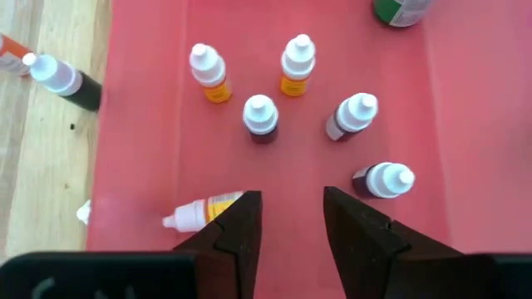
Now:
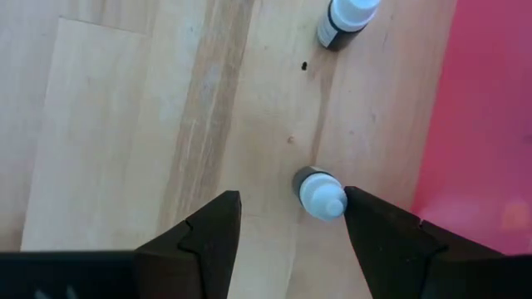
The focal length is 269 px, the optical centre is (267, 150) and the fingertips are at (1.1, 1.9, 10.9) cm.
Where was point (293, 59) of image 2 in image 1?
[64, 123]
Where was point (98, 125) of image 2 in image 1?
out of view
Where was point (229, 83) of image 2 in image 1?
[14, 152]
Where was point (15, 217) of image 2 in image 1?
out of view
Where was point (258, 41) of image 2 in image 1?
[35, 115]
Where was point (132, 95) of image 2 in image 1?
out of view
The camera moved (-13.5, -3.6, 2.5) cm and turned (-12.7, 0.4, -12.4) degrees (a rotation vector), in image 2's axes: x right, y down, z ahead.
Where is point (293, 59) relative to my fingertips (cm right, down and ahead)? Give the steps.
Match in image 1: (64, 123)
Lens distortion: small
Corrected for the turn = (64, 123) rotated by (12.7, -0.4, 12.4) degrees = (65, 13)
Parallax in x = 65 - 293 = -228 px
Pixels from centre = 65 - 267 = -202 px
Depth = (focal length * move right - pixels from centre * move ahead) / parallax = (269 * (-13.5) - (-202) * 2.5) / (-228) = (-3631.5 - (-505)) / (-228) = -3126.5 / (-228) = 13.7 cm
Right of the camera = (x - centre x) * depth / focal length = (293 - 267) * 13.7 / 269 = 1.3 cm
Down from the camera = (y - centre y) * depth / focal length = (59 - 150) * 13.7 / 269 = -4.6 cm
Offset = (right, down, depth) - fingertips = (1.3, -4.6, 13.7) - (1.1, 1.9, 10.9) = (0.2, -6.5, 2.8) cm
Is that point where the fingertips would close? no
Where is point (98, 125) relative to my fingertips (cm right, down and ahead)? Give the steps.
Match in image 1: out of view, so can't triangulate
Depth by eye ~ 13.3 cm
Right of the camera = (x - centre x) * depth / focal length = (98 - 267) * 13.3 / 269 = -8.4 cm
Down from the camera = (y - centre y) * depth / focal length = (125 - 150) * 13.3 / 269 = -1.2 cm
Offset = (right, down, depth) - fingertips = (-8.4, -1.2, 13.3) - (1.1, 1.9, 10.9) = (-9.5, -3.1, 2.4) cm
Is that point where the fingertips would close? no
